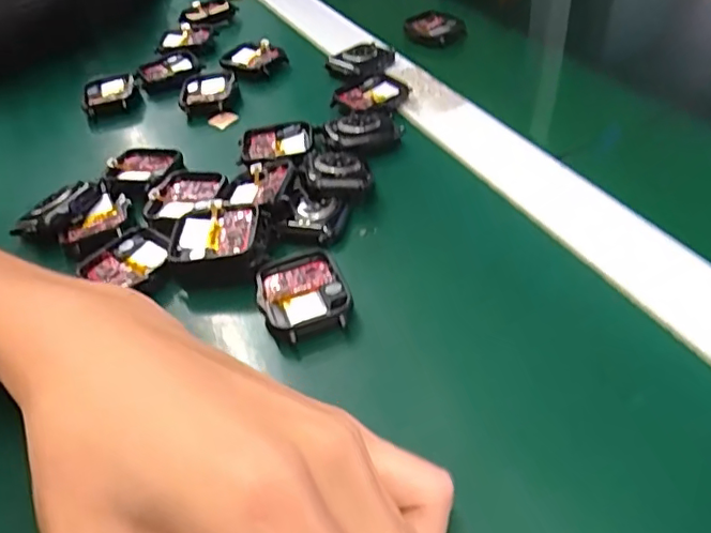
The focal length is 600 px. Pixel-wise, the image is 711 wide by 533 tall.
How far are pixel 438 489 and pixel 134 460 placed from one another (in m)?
0.09

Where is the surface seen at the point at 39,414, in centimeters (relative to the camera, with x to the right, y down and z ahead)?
(-8.7, 4.1, 16.4)

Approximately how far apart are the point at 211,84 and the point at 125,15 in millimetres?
171

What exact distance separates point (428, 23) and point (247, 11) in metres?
0.17

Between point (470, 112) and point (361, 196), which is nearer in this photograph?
point (361, 196)

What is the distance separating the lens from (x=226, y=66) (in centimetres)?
43.9

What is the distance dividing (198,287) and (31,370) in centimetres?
11.3

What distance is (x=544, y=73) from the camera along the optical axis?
888mm

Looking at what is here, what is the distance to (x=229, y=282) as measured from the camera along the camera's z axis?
27.8 centimetres

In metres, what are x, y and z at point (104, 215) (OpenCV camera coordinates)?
(-0.137, -0.028, 0.325)

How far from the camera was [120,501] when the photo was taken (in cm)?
14.2

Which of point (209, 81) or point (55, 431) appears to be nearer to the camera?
point (55, 431)

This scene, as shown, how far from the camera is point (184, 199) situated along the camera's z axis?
32.9 centimetres

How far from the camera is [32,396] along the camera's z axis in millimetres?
169

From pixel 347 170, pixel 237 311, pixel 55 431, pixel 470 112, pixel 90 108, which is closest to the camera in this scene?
pixel 55 431

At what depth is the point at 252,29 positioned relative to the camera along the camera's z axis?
52.0cm

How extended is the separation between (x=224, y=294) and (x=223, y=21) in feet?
1.08

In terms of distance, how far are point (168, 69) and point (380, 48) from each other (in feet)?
0.52

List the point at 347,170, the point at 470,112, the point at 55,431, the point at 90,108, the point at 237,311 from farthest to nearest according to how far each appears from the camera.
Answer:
the point at 90,108, the point at 470,112, the point at 347,170, the point at 237,311, the point at 55,431

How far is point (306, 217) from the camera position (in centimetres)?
30.0

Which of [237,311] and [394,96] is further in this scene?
[394,96]

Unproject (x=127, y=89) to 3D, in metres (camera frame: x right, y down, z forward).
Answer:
(-0.164, -0.128, 0.430)

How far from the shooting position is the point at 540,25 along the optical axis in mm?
842
